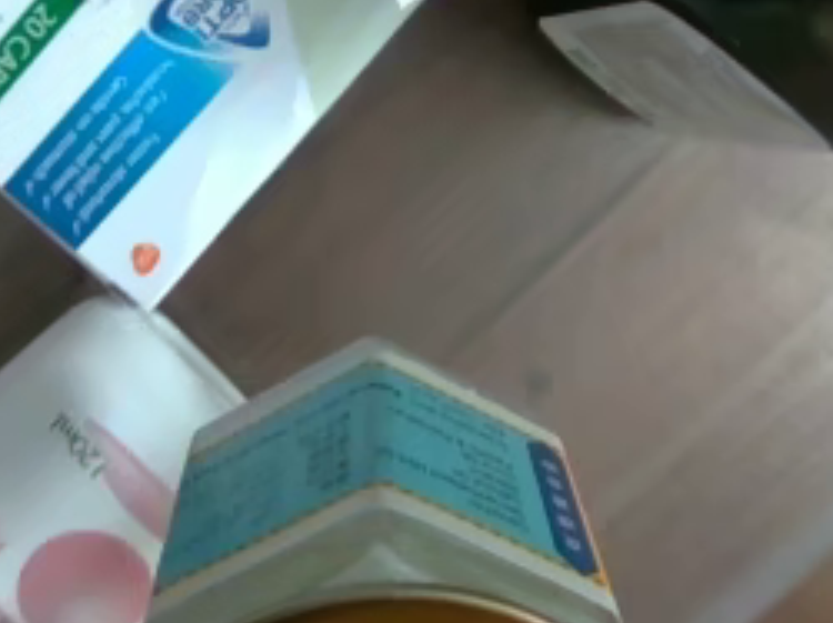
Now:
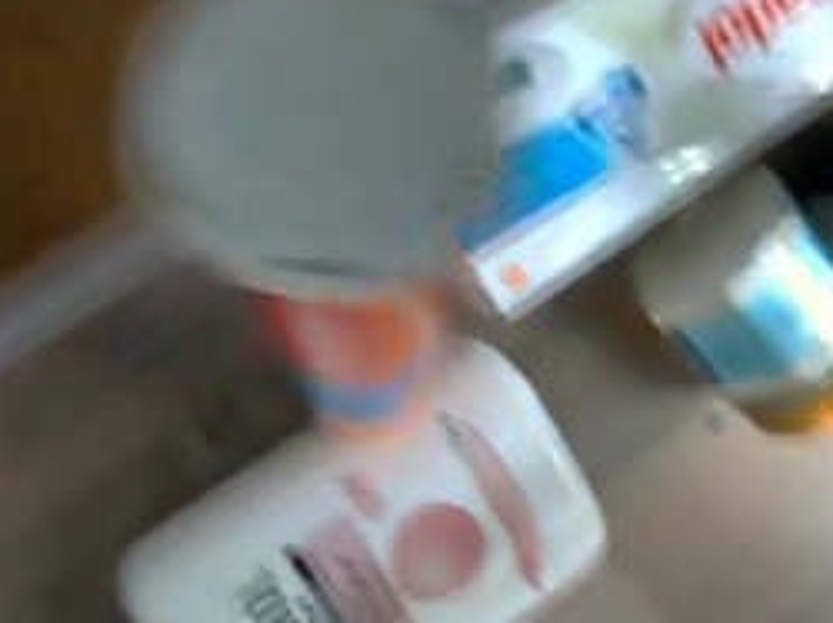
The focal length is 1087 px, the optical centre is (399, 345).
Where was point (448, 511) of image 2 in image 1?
[84, 540]
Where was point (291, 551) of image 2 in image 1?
out of view
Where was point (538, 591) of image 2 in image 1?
hidden
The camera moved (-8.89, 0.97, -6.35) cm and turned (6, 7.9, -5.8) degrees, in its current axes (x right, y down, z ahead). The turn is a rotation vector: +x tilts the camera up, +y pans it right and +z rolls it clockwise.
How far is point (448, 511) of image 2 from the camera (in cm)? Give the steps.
In image 1: (84, 540)
Lens distortion: small
With the camera's turn undone = (84, 540) rotated by (-6, -7.9, 5.8) degrees = (-122, 630)
Shift in x = -122 - 448 = -570 px
Pixels from centre = -122 - 399 = -521 px
Depth = (focal length × move right - pixels from centre × move ahead) / shift = (1087 × (-8.89) - (-521) × (-6.35)) / (-570) = (-9663.43 - 3308.35) / (-570) = -12971.78 / (-570) = 22.8 cm
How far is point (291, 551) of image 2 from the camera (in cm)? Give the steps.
In image 1: out of view, so can't triangulate
Depth by eye ≈ 22.1 cm
